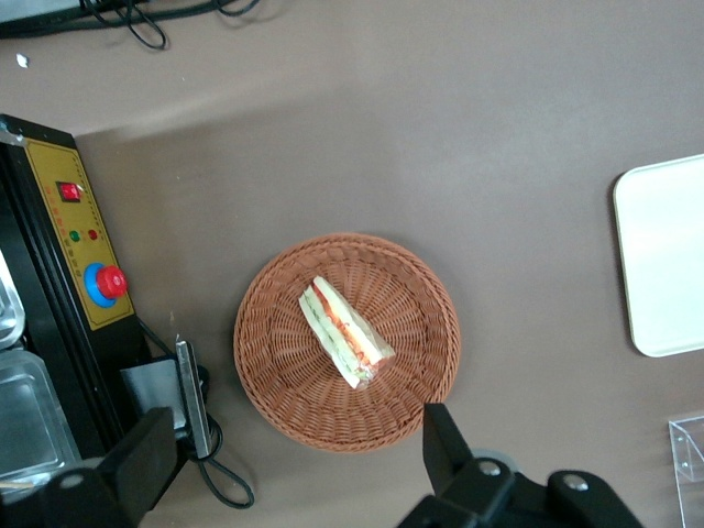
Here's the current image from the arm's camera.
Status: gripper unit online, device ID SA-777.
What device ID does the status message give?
The device ID is SA-777.
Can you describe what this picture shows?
A wrapped sandwich sits in a round woven basket on a grey surface, with a black machine with a yellow control panel on the left and a white tray on the right.
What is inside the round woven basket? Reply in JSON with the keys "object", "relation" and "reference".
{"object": "sandwich", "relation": "in", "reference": "round woven basket"}
The round reddish-brown basket located at (274, 374) — how wide is it in reality (meters)? A rough figure will do. Leave out the unit.
0.29
What distance separates the sandwich located at (342, 330) from the camera (meters)? A rough figure will do. Leave out the unit.
0.51
How far away does the round reddish-brown basket located at (274, 374) sit from the point where this was shot (meters)? A rough figure will do. Leave out the unit.
0.60
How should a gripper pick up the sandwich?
Grip it gently by its sides so that the soft bread and filling are not squashed.
